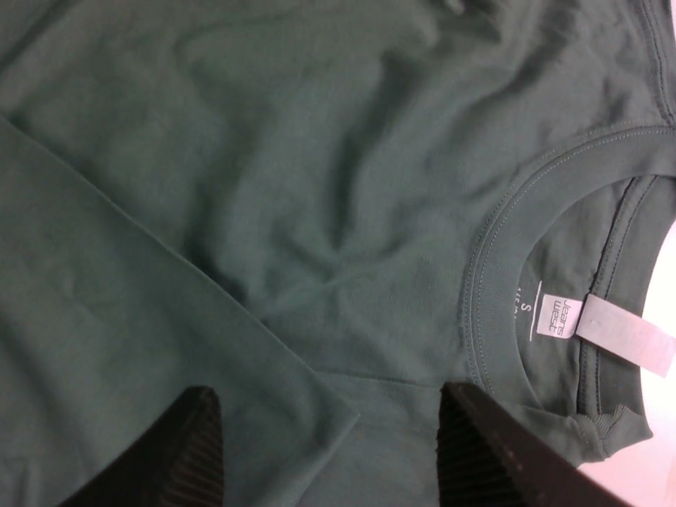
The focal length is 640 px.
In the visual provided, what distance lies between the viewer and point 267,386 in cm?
29.1

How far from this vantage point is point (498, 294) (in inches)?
12.54

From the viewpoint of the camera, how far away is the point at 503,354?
316mm

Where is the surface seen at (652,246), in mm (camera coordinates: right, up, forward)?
(161, 4, 337)

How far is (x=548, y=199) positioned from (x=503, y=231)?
1.14 inches

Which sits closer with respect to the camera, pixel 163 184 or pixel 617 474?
pixel 163 184

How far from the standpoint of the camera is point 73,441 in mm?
272

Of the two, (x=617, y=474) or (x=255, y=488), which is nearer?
(x=255, y=488)

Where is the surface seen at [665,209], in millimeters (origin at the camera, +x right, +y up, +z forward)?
(169, 23, 340)

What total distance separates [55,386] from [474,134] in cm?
22.8

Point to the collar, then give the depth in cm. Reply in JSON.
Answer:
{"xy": [496, 232], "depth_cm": 32.0}

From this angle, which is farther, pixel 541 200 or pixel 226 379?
pixel 541 200

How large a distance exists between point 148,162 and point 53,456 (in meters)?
0.135

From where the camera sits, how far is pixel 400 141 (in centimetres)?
31.3

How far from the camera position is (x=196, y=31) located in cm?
29.6

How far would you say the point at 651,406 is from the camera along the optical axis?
0.334 meters

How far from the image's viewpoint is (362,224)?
306 mm

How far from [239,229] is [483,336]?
129mm
